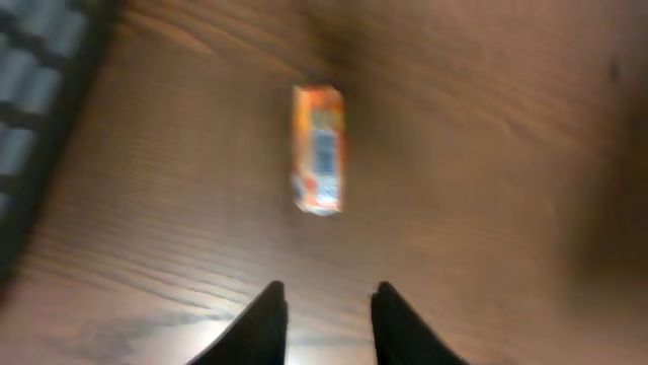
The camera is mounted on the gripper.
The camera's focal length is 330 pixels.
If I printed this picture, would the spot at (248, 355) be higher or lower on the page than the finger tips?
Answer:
Lower.
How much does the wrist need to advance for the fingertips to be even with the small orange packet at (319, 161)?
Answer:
11.1 centimeters forward.
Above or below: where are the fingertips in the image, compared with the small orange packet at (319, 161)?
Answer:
Below.
